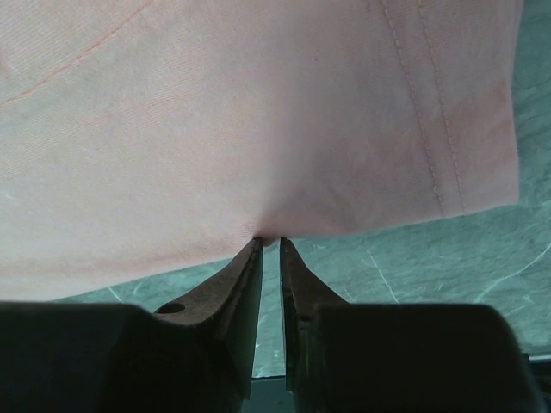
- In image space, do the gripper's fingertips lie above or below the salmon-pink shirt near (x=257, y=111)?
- below
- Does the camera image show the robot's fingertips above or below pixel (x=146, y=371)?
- above
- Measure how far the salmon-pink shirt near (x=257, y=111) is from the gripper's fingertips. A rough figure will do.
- 6 centimeters
